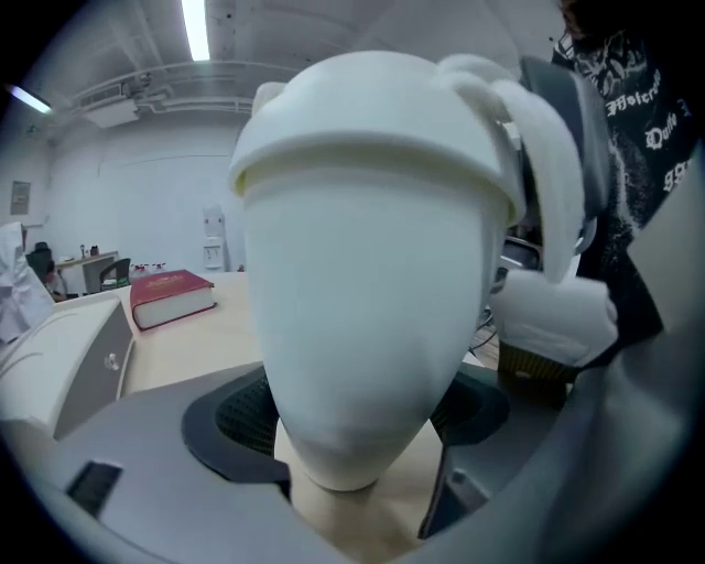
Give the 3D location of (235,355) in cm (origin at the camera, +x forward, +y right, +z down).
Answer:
(19.0, -15.9, 10.3)

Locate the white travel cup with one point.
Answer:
(365, 329)

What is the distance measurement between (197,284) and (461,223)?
44.2cm

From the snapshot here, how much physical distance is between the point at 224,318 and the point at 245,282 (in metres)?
0.262

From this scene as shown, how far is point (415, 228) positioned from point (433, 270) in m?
0.015

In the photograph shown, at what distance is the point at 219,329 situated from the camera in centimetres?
23.6

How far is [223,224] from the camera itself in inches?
81.77

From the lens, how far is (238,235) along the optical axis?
228.1 centimetres

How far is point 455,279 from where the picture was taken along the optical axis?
5.4 cm

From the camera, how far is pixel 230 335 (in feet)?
0.751

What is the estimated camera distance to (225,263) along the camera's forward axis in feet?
7.303

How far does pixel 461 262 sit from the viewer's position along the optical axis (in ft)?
0.174

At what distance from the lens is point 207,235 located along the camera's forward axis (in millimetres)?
1944

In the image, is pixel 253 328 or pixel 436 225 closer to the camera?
pixel 436 225

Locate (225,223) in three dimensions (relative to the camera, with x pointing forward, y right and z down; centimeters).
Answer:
(213.9, -194.2, -88.1)

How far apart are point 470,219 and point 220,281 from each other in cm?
64.9
